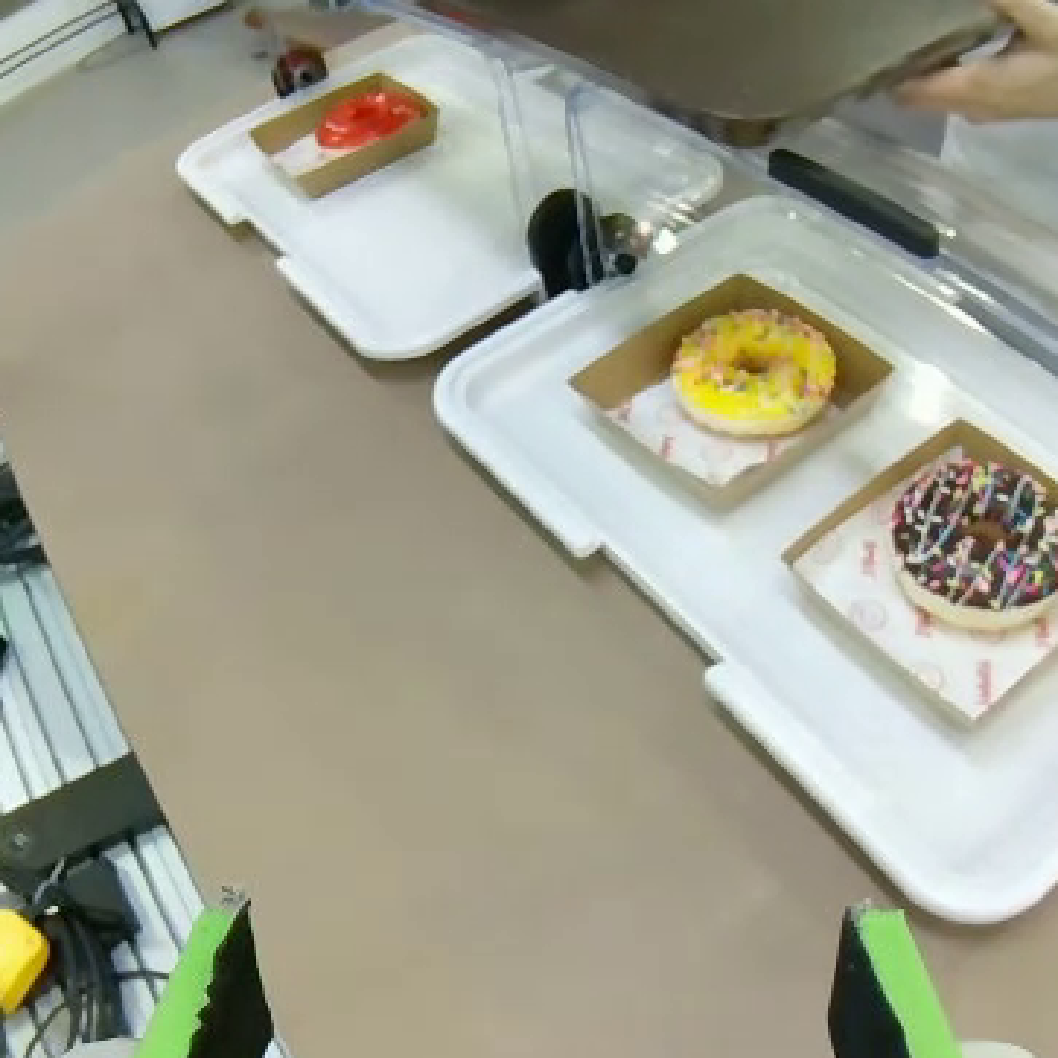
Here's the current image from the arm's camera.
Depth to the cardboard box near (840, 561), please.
Approx. 50.9 cm.
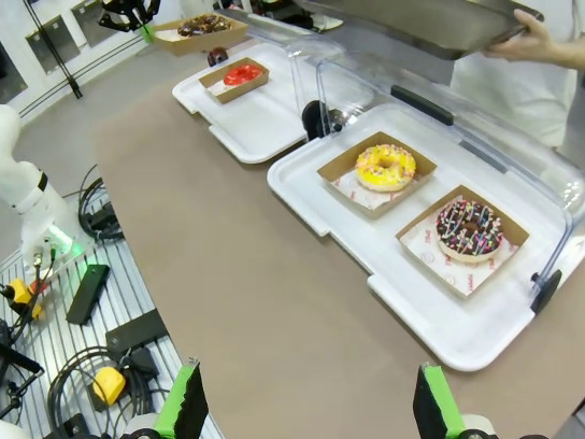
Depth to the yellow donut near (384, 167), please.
Approx. 58.9 cm.
